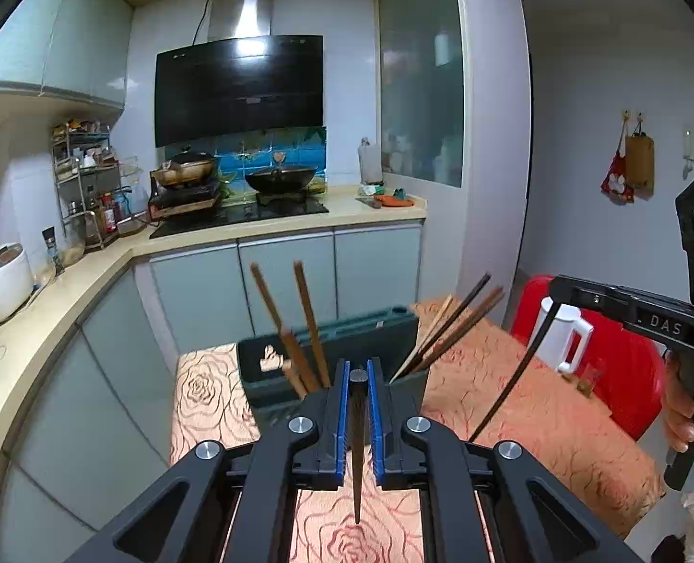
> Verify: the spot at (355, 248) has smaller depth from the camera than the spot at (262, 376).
no
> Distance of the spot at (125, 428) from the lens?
Somewhere near 2.1ft.
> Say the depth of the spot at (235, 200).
About 4.5ft from the camera.
